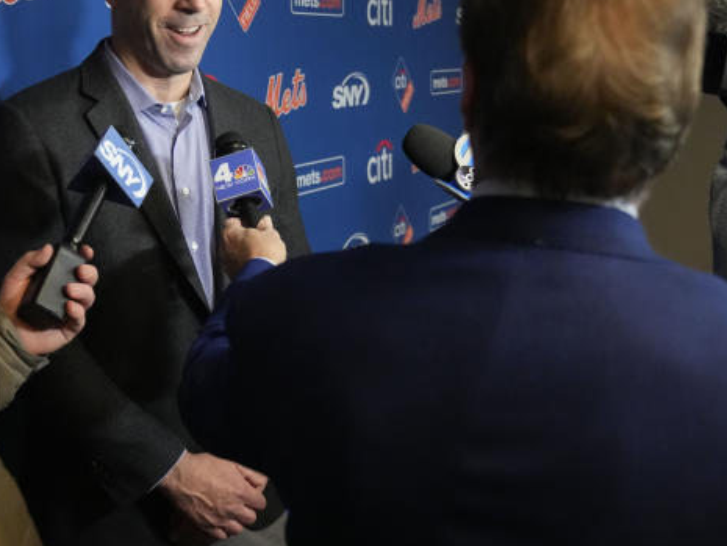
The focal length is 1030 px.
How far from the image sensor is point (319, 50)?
2.65 metres

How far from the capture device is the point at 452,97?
369cm

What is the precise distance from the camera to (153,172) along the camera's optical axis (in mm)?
1594

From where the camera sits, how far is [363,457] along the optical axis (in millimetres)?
735

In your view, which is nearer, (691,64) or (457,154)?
(691,64)

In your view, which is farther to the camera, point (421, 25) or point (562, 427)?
point (421, 25)

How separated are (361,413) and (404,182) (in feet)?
8.43

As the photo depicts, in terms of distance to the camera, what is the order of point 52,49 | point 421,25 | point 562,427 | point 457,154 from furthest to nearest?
point 421,25 > point 52,49 > point 457,154 > point 562,427

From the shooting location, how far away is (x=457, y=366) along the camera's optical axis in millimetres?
712

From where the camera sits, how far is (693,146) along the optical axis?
5223 millimetres

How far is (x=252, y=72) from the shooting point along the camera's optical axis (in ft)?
7.69

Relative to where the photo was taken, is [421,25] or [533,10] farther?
[421,25]

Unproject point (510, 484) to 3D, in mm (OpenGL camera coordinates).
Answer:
(99, -142, -692)

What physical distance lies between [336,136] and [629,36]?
2.13 metres

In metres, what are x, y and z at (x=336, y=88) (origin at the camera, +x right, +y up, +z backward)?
(-0.07, 0.49, -2.77)

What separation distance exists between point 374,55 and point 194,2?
4.81 feet

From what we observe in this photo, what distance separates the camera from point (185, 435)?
5.42 ft

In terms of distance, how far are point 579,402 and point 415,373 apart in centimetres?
11

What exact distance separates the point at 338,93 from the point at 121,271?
4.48ft

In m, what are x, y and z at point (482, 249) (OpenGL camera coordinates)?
(0.09, 0.02, -0.75)

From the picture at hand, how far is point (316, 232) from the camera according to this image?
2735 mm

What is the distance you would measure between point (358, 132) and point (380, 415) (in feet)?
7.37

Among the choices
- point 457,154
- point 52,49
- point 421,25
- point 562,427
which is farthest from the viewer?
point 421,25
